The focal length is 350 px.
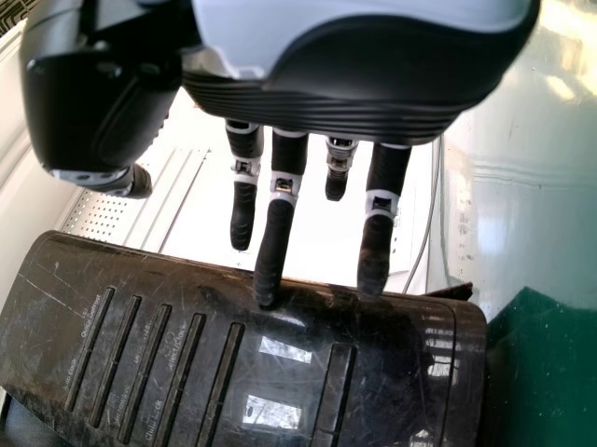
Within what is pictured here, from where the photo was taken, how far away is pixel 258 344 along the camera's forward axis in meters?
0.121

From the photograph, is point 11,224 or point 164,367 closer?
point 164,367

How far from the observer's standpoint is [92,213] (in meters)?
0.428

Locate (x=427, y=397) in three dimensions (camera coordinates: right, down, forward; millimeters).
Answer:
(32, 56, 97)

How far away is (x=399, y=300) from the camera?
118mm

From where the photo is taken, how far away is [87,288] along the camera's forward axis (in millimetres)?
147

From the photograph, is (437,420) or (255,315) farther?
(255,315)

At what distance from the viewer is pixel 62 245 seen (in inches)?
6.36

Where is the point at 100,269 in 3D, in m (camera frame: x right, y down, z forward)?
(-0.111, 0.026, 0.152)

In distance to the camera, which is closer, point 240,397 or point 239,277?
point 240,397

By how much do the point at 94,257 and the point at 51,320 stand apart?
4.1 cm

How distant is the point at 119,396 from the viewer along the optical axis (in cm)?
11.6

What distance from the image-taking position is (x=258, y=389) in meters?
0.111

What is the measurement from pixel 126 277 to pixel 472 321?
0.149m

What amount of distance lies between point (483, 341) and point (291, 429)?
0.226 feet

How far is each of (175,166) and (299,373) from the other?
16.84 inches

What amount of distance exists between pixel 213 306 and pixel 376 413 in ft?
0.247

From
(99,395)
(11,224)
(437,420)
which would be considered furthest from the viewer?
(11,224)

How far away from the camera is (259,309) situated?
0.423 ft

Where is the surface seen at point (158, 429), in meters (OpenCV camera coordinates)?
(-0.062, 0.080, 0.107)

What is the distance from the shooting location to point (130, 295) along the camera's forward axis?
0.142 meters

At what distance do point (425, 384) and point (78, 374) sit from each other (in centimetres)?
14.3

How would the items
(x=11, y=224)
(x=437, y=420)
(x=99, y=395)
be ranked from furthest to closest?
(x=11, y=224) > (x=99, y=395) > (x=437, y=420)
